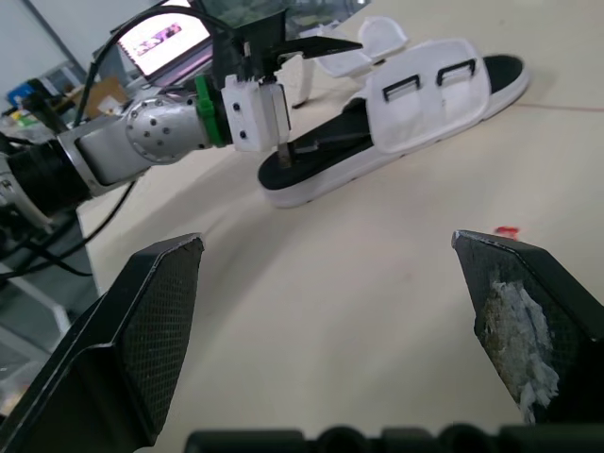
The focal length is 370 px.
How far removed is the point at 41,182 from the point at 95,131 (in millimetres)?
58

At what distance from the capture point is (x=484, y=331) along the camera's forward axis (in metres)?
0.09

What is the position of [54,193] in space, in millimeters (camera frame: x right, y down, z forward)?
(-204, -28, 303)

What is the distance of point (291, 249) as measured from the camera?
30.3cm

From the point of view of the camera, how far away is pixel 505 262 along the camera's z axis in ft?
0.25

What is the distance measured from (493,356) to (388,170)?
25.2 cm

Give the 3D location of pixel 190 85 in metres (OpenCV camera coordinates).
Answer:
(-0.094, -0.119, 0.310)

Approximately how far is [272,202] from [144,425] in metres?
0.30

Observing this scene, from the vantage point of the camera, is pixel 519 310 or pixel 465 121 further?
pixel 465 121

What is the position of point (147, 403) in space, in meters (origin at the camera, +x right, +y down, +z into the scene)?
(-0.027, 0.031, 0.065)

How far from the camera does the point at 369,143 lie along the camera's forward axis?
324mm

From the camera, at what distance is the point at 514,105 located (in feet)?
1.03

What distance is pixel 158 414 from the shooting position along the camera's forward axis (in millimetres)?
69

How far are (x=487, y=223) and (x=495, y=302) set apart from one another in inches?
6.85

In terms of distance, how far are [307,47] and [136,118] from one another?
15.1 cm

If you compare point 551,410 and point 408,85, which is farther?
point 408,85

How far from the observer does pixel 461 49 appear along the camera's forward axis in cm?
28.9

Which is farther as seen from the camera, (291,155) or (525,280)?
(291,155)

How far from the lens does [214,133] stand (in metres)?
0.31

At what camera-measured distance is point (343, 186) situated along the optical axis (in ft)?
1.09
